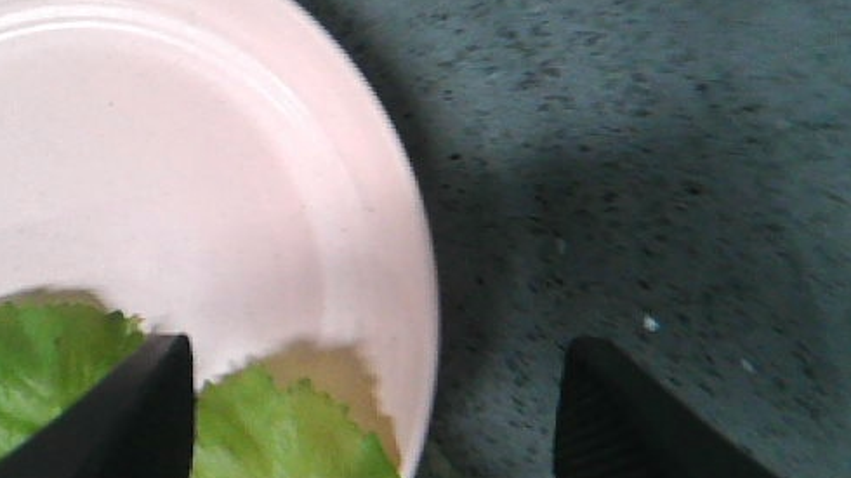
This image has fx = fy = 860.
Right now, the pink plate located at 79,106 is 153mm from the gripper tips.
